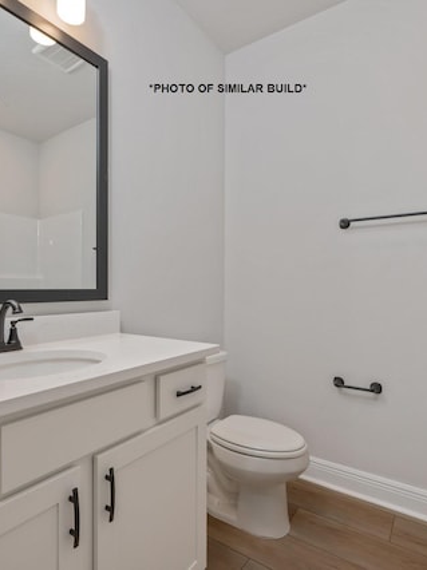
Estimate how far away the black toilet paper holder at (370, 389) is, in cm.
165.8
